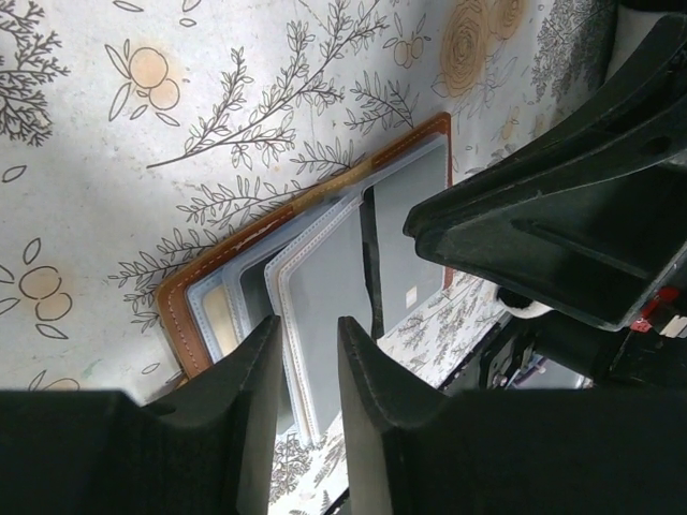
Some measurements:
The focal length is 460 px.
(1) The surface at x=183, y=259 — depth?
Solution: 5.6 inches
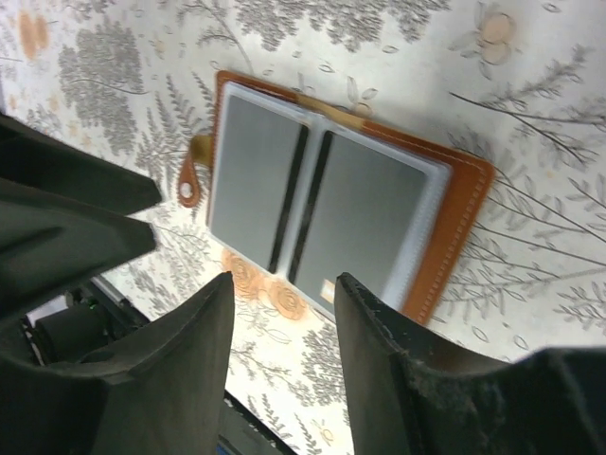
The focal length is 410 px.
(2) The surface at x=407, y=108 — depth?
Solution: 6.7 inches
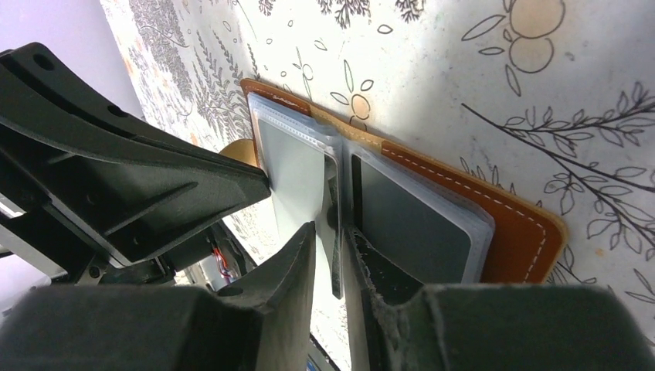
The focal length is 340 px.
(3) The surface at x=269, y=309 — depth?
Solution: 2.1 inches
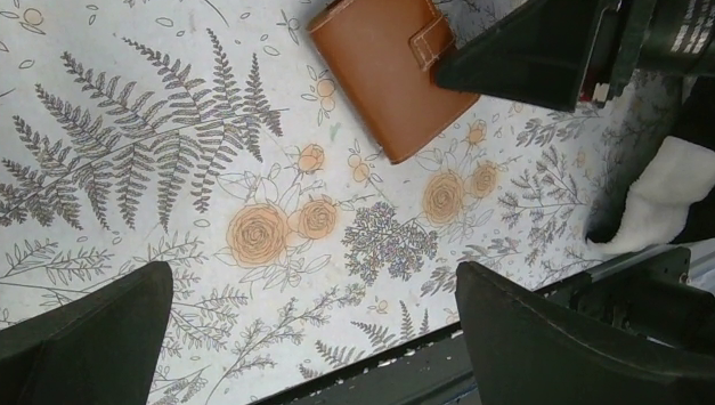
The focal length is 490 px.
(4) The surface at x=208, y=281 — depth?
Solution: 11.2 inches
